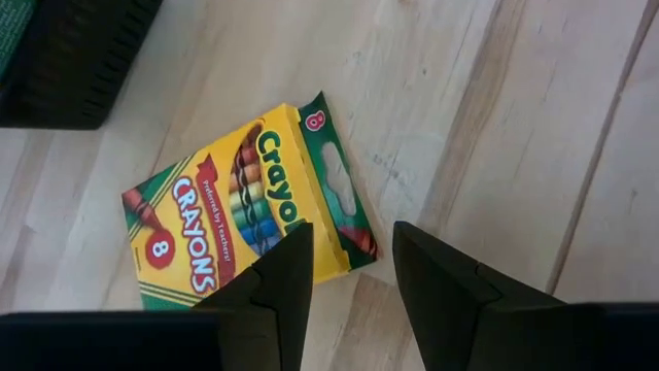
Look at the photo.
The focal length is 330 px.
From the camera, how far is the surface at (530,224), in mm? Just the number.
109
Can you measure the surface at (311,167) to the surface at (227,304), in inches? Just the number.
3.2
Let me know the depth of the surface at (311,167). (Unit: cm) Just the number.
13.3
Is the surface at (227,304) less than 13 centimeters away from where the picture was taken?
Yes.
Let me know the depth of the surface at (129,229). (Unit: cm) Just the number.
15.8
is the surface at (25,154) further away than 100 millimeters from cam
Yes.
